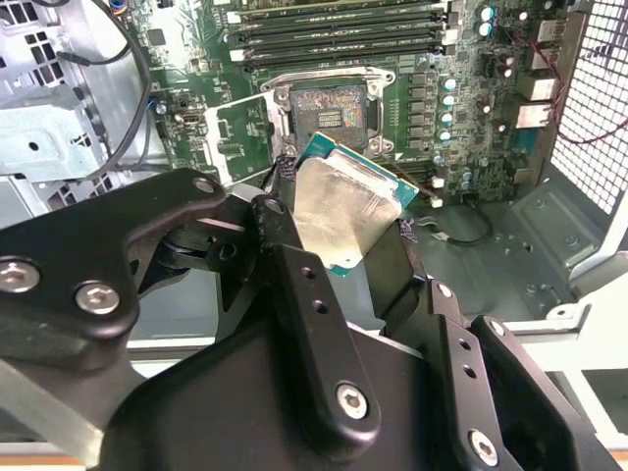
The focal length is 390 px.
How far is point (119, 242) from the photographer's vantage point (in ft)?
0.238

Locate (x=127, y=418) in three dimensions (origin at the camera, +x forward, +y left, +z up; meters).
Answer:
(0.054, 0.026, -0.026)

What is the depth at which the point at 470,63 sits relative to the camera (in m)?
0.285

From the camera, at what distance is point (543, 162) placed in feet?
0.979

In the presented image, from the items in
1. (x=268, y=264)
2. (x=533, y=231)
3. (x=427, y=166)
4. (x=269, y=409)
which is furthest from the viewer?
(x=427, y=166)

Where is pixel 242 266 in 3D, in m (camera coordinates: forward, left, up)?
(0.110, 0.019, -0.009)

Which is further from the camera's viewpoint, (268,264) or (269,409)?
(268,264)

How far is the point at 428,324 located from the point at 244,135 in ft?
0.852

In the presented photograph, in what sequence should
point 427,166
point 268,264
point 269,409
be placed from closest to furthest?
point 269,409 < point 268,264 < point 427,166

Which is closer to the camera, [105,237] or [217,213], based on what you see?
[105,237]

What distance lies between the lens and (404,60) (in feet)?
0.937

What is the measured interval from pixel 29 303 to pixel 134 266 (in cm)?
2.9

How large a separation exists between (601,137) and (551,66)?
0.058 metres

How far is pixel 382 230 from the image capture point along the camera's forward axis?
151mm

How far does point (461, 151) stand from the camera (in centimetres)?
32.6

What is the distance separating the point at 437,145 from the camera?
1.061 feet

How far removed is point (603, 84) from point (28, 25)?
377mm

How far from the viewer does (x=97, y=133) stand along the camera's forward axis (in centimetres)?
33.3

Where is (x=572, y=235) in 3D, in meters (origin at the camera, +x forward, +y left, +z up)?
(0.245, -0.165, -0.001)

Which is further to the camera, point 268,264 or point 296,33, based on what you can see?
point 296,33

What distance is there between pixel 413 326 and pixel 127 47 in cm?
29.4

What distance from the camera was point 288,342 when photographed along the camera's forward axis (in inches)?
2.85

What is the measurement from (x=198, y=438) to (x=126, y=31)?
301 mm
